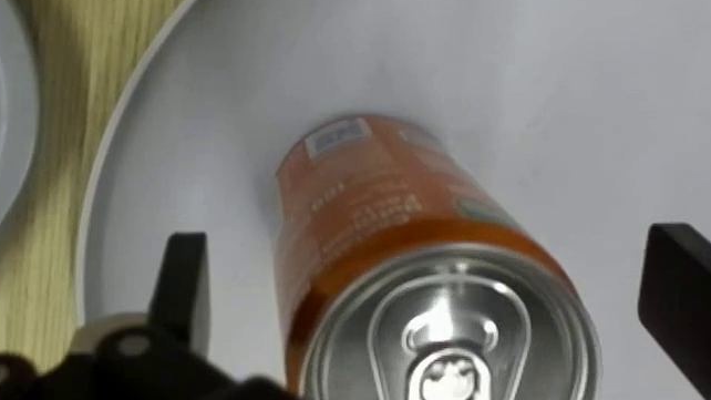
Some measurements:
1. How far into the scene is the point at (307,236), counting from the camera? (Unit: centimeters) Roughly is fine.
17 cm
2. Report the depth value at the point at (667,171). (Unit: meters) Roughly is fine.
0.26 m
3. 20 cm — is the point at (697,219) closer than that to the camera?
No
